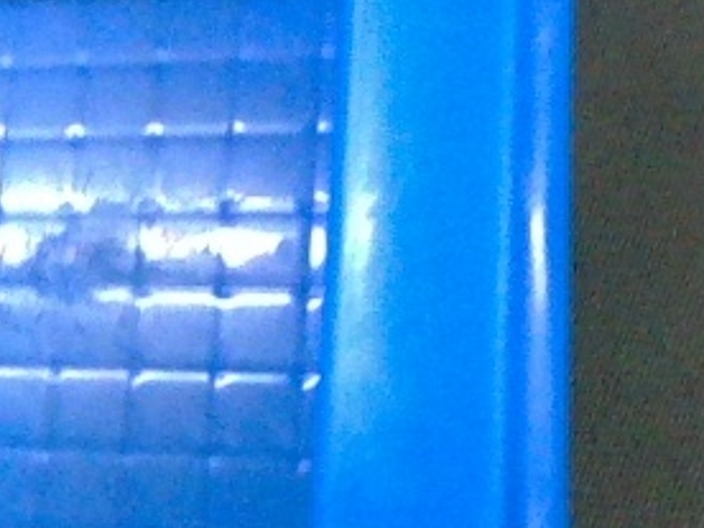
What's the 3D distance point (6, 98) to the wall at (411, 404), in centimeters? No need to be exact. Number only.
23
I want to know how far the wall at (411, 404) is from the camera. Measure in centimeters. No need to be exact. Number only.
8
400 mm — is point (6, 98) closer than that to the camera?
yes
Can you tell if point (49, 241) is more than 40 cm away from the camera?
no
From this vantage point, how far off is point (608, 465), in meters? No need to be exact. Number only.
0.25
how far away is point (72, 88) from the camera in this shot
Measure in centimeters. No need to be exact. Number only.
28
